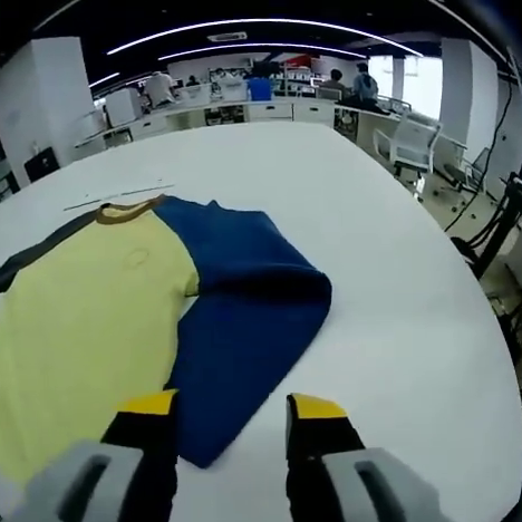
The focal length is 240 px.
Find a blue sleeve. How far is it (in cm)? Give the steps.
Pixel: (261, 309)
Edges: (179, 334), (320, 325)
Span in pixels = √((320 - 179)² + (334 - 325)²) = 141 px
Physical span ≈ 11.5 cm
Distance from the camera = focal length · physical span / span in pixels = 240 · 11.5 / 141 = 19.6 cm
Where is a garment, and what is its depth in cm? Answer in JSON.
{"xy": [89, 337], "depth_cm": 19.5}
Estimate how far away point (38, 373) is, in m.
0.170
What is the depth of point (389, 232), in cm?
25.2
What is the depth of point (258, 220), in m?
0.274
